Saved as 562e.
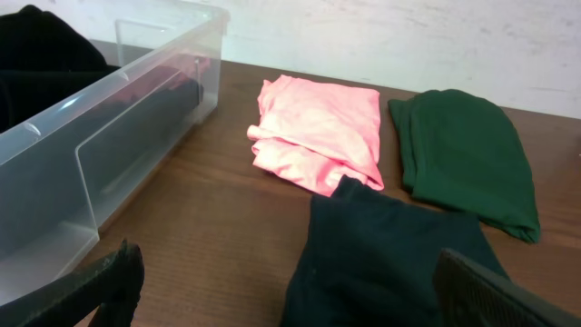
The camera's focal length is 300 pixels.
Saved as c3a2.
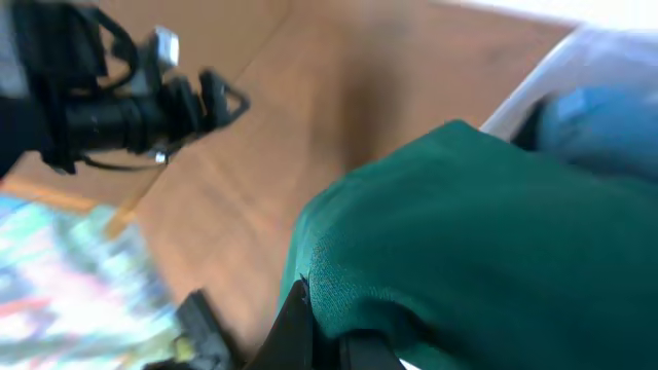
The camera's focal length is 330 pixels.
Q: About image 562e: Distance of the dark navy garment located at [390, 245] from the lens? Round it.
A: approximately 26 centimeters
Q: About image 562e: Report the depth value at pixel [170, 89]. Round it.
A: approximately 31 centimeters
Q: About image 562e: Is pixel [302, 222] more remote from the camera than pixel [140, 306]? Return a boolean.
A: true
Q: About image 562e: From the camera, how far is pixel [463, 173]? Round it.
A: approximately 33 centimeters
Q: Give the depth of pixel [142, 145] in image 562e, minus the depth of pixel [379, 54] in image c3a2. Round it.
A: -36 centimeters
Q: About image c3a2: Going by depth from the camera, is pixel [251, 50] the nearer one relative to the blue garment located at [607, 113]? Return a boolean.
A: false
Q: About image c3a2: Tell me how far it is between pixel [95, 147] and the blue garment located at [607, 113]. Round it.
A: approximately 46 centimeters
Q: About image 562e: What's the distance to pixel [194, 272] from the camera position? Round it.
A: approximately 25 centimeters
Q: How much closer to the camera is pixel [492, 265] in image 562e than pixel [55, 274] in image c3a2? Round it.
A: 57 centimeters
